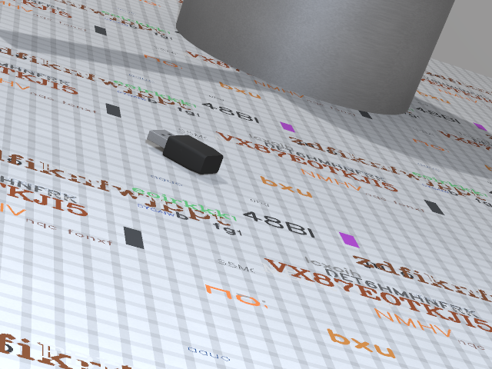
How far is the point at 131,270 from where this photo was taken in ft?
1.661

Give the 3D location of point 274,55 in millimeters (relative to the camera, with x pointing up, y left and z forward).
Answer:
(79, -18, 884)

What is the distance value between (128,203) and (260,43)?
0.328 meters

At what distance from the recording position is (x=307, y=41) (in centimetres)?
87.8

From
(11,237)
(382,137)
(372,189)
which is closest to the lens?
(11,237)

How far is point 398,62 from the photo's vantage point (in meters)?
0.904

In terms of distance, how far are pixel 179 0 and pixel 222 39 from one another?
163 millimetres

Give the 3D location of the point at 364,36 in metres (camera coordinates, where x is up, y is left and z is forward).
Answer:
(0.090, -0.072, 0.882)

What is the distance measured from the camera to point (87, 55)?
2.587 feet

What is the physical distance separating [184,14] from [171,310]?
1.563 ft

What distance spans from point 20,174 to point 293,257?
0.114m

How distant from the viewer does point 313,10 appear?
0.873 meters

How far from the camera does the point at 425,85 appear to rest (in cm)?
107.2

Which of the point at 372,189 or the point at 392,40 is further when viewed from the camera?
the point at 392,40

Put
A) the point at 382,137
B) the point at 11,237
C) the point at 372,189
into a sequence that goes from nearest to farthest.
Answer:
the point at 11,237, the point at 372,189, the point at 382,137

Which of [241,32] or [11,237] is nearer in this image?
[11,237]

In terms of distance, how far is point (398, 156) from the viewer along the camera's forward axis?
32.31 inches

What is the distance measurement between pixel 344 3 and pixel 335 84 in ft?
0.168

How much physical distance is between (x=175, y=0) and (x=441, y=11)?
0.220m

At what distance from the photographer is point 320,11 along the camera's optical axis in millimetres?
872

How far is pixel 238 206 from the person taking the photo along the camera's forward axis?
62.3 centimetres

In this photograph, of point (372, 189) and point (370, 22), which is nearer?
point (372, 189)

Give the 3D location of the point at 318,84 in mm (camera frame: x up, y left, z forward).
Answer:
(61, -45, 887)
